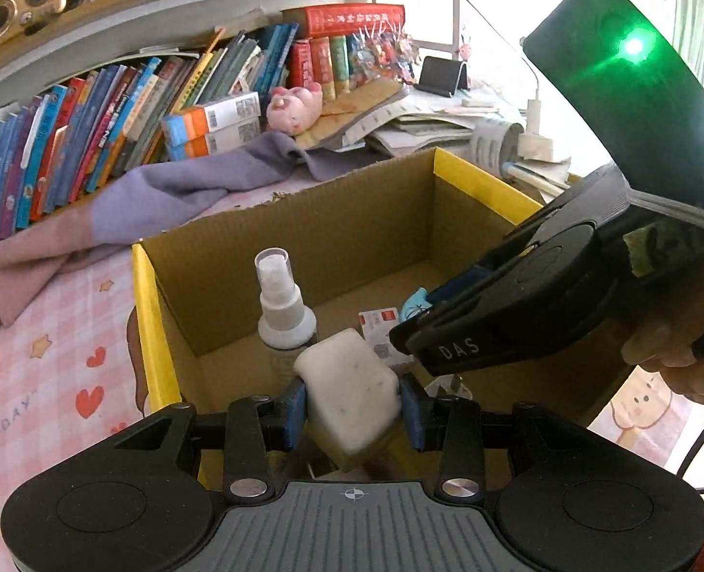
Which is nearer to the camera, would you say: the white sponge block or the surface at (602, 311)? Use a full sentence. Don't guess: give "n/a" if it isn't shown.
Of the white sponge block and the surface at (602, 311), the one in front from the camera's view is the surface at (602, 311).

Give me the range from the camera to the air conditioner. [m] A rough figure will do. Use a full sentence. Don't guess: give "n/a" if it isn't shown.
n/a

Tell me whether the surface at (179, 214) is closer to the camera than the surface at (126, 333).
No

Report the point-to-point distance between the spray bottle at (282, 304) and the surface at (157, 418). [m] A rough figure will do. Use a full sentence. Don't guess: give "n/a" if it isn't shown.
The distance separating the spray bottle at (282, 304) and the surface at (157, 418) is roughly 0.11 metres.

